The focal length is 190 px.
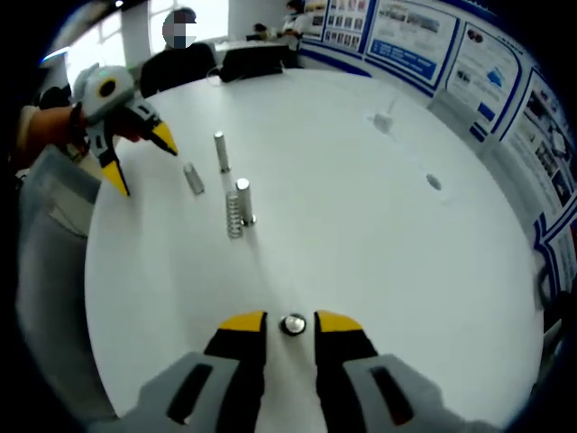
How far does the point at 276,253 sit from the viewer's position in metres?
0.18

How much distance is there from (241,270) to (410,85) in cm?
246.4

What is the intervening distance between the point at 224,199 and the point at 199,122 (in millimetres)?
223

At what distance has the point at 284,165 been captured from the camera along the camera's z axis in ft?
0.82

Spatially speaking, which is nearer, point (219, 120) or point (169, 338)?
point (169, 338)

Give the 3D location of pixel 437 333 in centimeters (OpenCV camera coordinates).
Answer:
(17.3, 13.1, 14.5)

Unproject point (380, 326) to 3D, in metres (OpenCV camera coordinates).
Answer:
(0.087, 0.102, 0.153)

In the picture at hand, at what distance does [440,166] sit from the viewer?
1.070 ft

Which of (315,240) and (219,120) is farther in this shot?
(219,120)

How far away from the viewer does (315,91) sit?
44.0 cm

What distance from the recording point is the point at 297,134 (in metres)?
0.30

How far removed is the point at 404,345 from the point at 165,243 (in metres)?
0.28

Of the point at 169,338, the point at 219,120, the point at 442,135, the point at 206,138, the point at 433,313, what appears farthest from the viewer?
the point at 442,135

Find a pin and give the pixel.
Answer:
[293, 327]

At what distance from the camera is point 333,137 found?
306 mm

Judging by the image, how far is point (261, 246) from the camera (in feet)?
0.61

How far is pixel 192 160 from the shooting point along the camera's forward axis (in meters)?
0.25

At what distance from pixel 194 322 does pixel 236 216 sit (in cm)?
11.9
